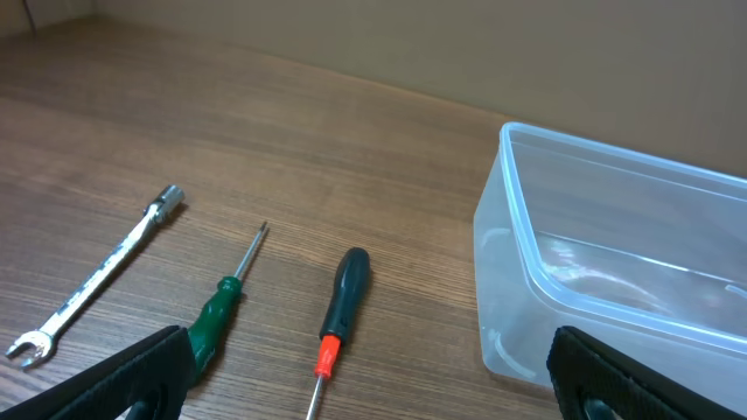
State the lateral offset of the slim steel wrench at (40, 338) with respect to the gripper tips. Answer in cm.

18.2 cm to the left or so.

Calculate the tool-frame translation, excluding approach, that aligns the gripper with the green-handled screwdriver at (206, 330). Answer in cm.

The sideways and vertical offset from the gripper's axis to the green-handled screwdriver at (206, 330) is 9.7 cm to the left and 8.6 cm down.

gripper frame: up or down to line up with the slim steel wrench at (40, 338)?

In the tool frame, pointing straight at the slim steel wrench at (40, 338) requires the gripper to move down.

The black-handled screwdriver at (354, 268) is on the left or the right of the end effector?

Left, judging by the image.

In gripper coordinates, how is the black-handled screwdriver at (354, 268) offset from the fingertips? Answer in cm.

In the end effector's own frame, reaching the black-handled screwdriver at (354, 268) takes a move of 1.4 cm to the left, 8.3 cm down and 15.3 cm forward.

